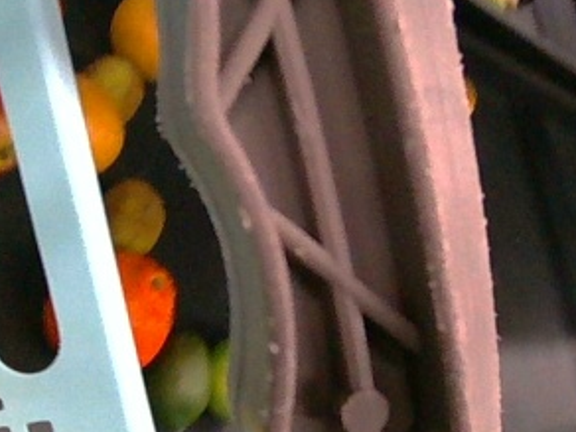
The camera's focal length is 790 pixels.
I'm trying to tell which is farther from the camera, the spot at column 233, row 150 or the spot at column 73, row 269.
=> The spot at column 73, row 269.
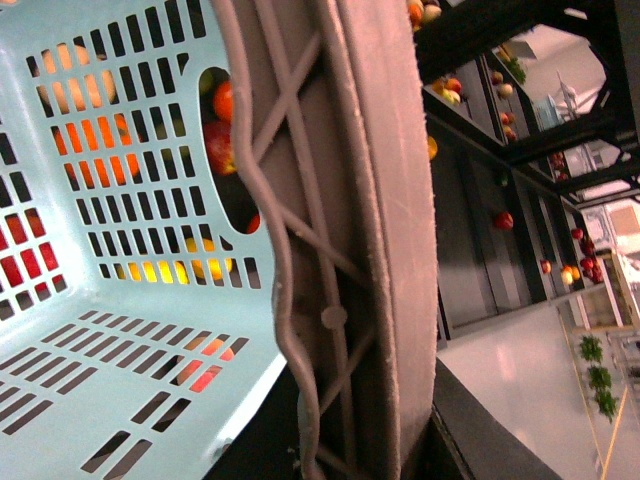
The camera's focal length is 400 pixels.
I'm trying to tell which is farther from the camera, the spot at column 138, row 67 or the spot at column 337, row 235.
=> The spot at column 138, row 67.
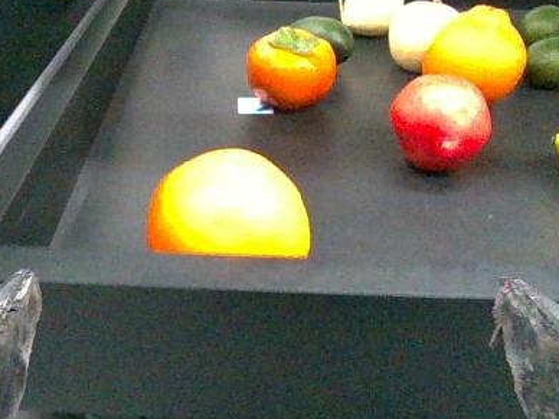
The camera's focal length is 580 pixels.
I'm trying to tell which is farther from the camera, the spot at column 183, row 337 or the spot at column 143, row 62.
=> The spot at column 143, row 62.
